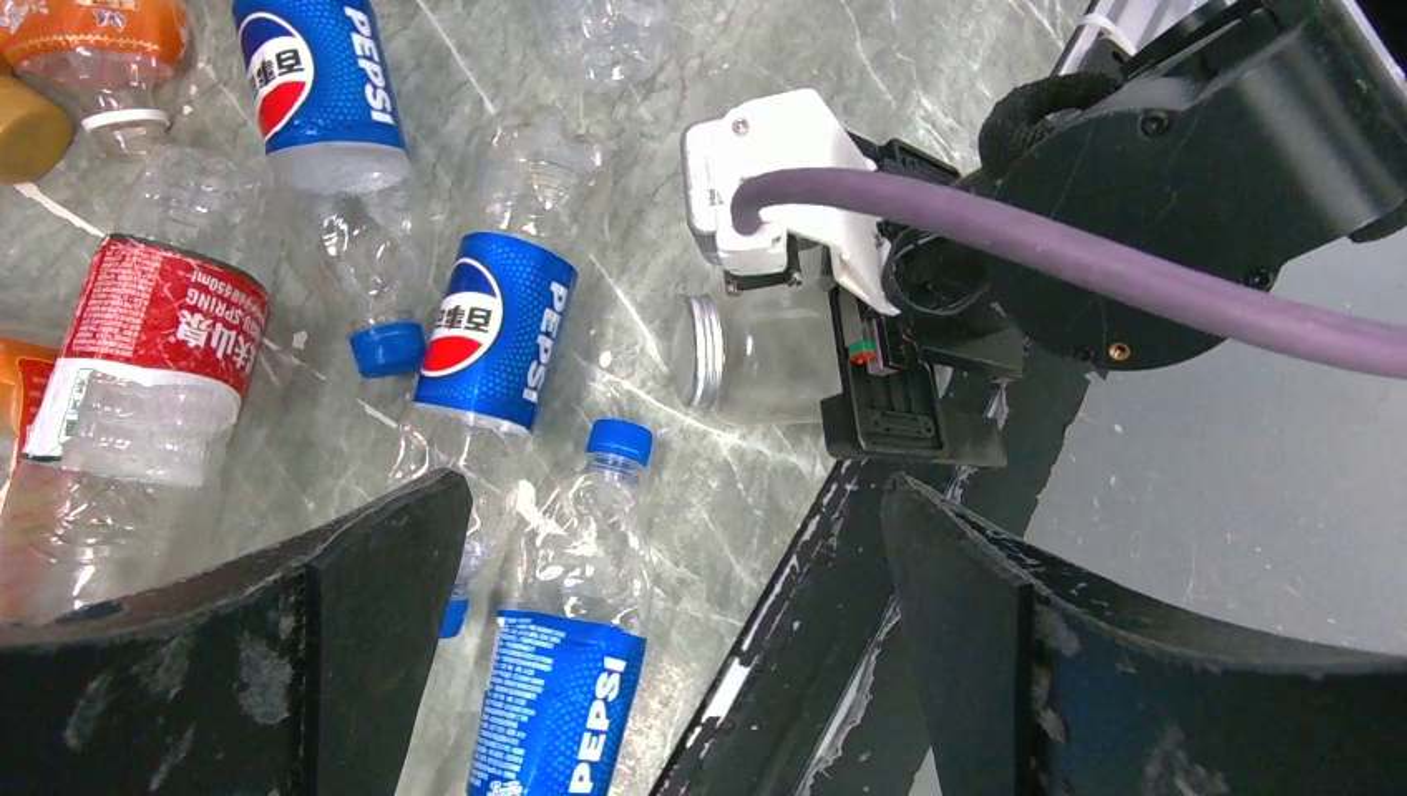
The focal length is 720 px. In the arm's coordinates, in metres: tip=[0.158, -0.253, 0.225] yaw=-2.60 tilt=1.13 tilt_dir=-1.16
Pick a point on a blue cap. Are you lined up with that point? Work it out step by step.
Blue cap: at (389, 347)
Where the gripper would land if lowered straight down: (571, 529)
Error right in the picture ≈ -0.085 m
Error up in the picture ≈ 0.074 m
Picture right, in the arm's axes = (cos(yaw), sin(yaw)) = (cos(-2.60), sin(-2.60)) = (-0.857, -0.516)
Picture up, in the arm's axes = (-sin(yaw), cos(yaw)) = (0.516, -0.857)
Move = error right × picture right + error up × picture up = -0.085 × (-0.857, -0.516) + 0.074 × (0.516, -0.857) = (0.111, -0.020) m
Target = tip + move = (0.158, -0.253) + (0.111, -0.020) = (0.269, -0.273) m
Distance to move = √(0.111² + (-0.020)²) = 0.113 m
Lined up (within 0.02 m)? 0.113 ≥ 0.02, so no
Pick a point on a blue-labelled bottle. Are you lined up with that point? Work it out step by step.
Blue-labelled bottle: at (569, 650)
Where the gripper would land if lowered straight down: (571, 529)
Error right in the picture ≈ -0.002 m
Error up in the picture ≈ -0.051 m
Picture right, in the arm's axes = (cos(yaw), sin(yaw)) = (cos(-2.60), sin(-2.60)) = (-0.857, -0.516)
Picture up, in the arm's axes = (-sin(yaw), cos(yaw)) = (0.516, -0.857)
Move = error right × picture right + error up × picture up = -0.002 × (-0.857, -0.516) + (-0.051) × (0.516, -0.857) = (-0.025, 0.045) m
Target = tip + move = (0.158, -0.253) + (-0.025, 0.045) = (0.133, -0.208) m
Distance to move = √((-0.025)² + 0.045²) = 0.051 m
Lined up (within 0.02 m)? 0.051 ≥ 0.02, so no
